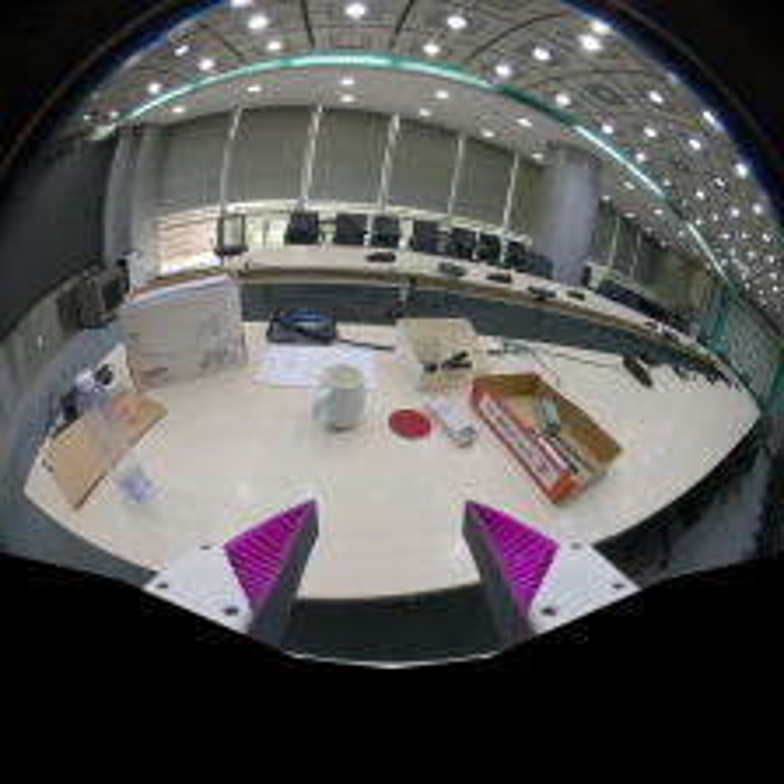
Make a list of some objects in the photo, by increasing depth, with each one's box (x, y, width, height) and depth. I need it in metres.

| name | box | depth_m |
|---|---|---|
| white cardboard box | [119, 273, 129, 119] | 0.572 |
| red round coaster | [388, 410, 42, 31] | 0.628 |
| white power strip | [424, 396, 56, 48] | 0.637 |
| red cardboard box | [472, 374, 151, 130] | 0.638 |
| white paper sheet | [256, 346, 118, 46] | 0.739 |
| black office chair | [518, 252, 35, 28] | 3.394 |
| black office chair | [214, 214, 34, 48] | 4.009 |
| black office chair | [284, 210, 38, 35] | 4.140 |
| black office chair | [332, 214, 36, 31] | 4.475 |
| black office chair | [410, 220, 28, 36] | 4.771 |
| black office chair | [371, 214, 31, 34] | 4.799 |
| black office chair | [448, 228, 28, 31] | 5.228 |
| black office chair | [476, 234, 24, 32] | 5.603 |

